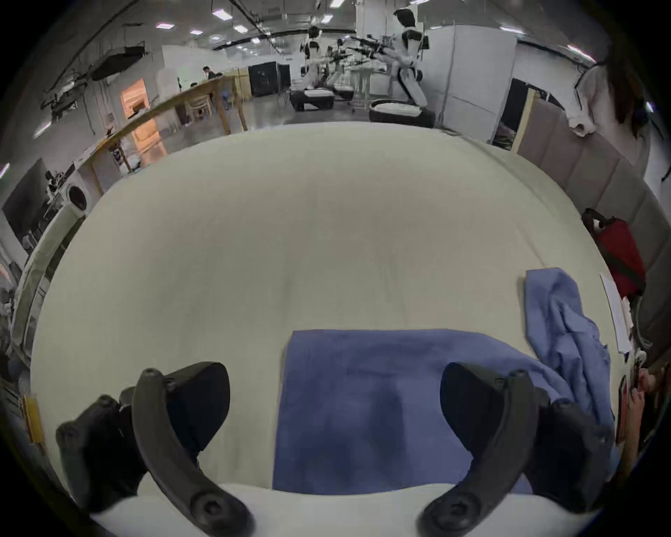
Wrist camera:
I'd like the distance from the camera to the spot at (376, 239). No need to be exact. 8 in.
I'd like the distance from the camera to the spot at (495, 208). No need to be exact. 10 in.
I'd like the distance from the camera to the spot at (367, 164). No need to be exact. 12 in.
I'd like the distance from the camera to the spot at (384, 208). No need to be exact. 9 in.
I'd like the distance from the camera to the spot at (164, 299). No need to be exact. 6 in.
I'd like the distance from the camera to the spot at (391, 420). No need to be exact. 4 in.
